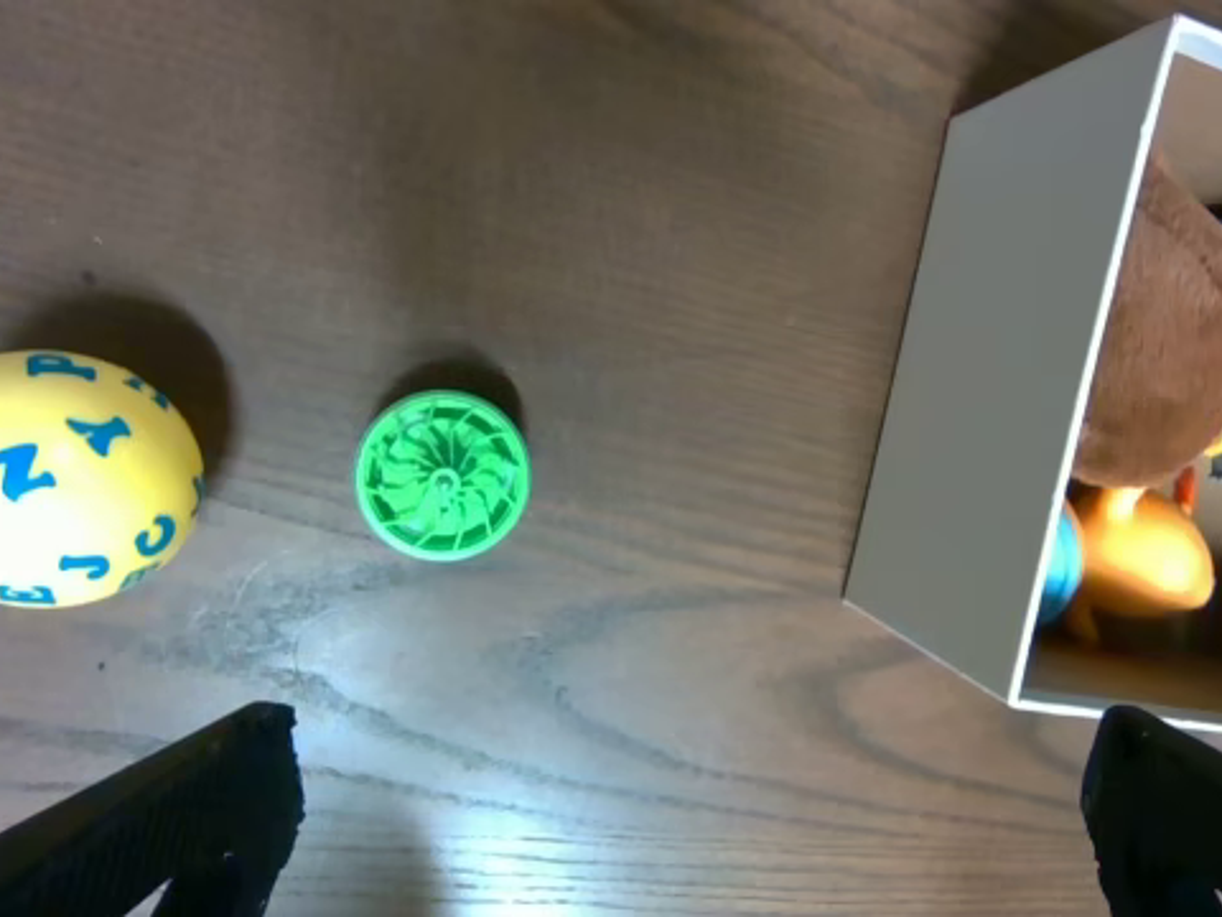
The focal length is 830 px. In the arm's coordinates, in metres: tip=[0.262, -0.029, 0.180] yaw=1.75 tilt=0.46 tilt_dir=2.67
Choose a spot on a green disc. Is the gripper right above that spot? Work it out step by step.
Green disc: pixel (439, 475)
Going straight down, the gripper lands at: (519, 519)
Offset right in the picture ≈ -0.024 m
Offset up in the picture ≈ 0.014 m
Picture right, in the arm's axes = (cos(yaw), sin(yaw)) = (cos(1.75), sin(1.75)) = (-0.178, 0.984)
Picture up, in the arm's axes = (-sin(yaw), cos(yaw)) = (-0.984, -0.178)
Move = offset right × picture right + offset up × picture up = -0.024 × (-0.178, 0.984) + 0.014 × (-0.984, -0.178) = (-0.010, -0.026) m
Target = tip + move = (0.262, -0.029) + (-0.010, -0.026) = (0.252, -0.055) m
Length of the move = √((-0.010)² + (-0.026)²) = 0.028 m
Lined up (within 0.02 m)? 0.028 ≥ 0.02, so no
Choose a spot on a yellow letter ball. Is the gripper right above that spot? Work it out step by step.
Yellow letter ball: pixel (39, 475)
Going straight down, the gripper lands at: (519, 519)
Offset right in the picture ≈ -0.112 m
Offset up in the picture ≈ 0.020 m
Picture right, in the arm's axes = (cos(yaw), sin(yaw)) = (cos(1.75), sin(1.75)) = (-0.178, 0.984)
Picture up, in the arm's axes = (-sin(yaw), cos(yaw)) = (-0.984, -0.178)
Move = offset right × picture right + offset up × picture up = -0.112 × (-0.178, 0.984) + 0.020 × (-0.984, -0.178) = (0.000, -0.114) m
Target = tip + move = (0.262, -0.029) + (0.000, -0.114) = (0.262, -0.143) m
Length of the move = √(0.000² + (-0.114)²) = 0.114 m
Lined up (within 0.02 m)? 0.114 ≥ 0.02, so no
